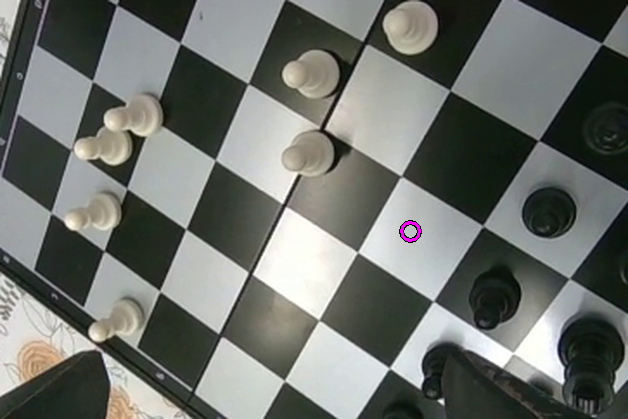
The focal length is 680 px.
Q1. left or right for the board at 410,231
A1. right

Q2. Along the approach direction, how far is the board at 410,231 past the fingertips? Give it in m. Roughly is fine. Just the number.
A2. 0.08

